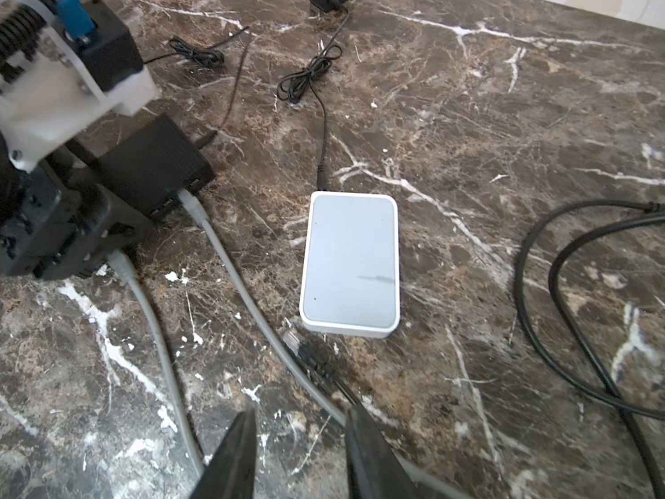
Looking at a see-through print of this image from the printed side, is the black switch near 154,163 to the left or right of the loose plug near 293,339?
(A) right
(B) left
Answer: B
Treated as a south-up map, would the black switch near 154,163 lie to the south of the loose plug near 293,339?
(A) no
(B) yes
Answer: B
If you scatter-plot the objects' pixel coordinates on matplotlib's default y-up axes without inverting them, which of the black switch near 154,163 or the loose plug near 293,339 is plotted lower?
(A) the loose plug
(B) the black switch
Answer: B
